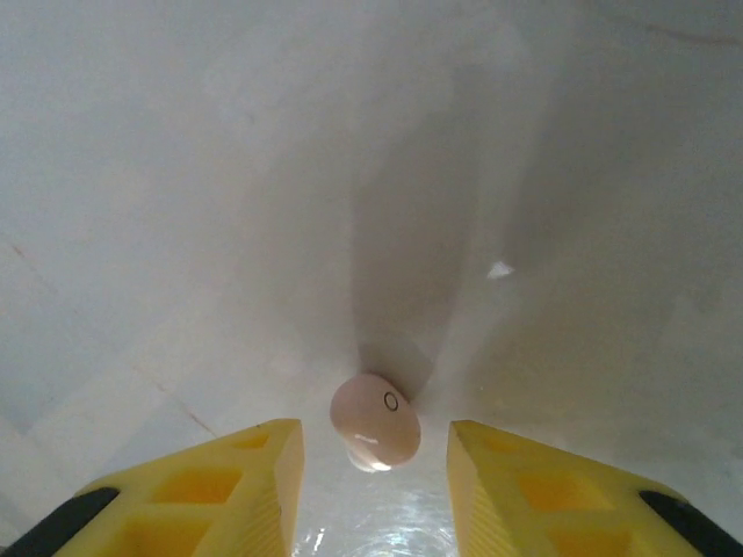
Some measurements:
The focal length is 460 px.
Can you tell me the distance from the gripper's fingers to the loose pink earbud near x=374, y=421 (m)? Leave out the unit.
0.008
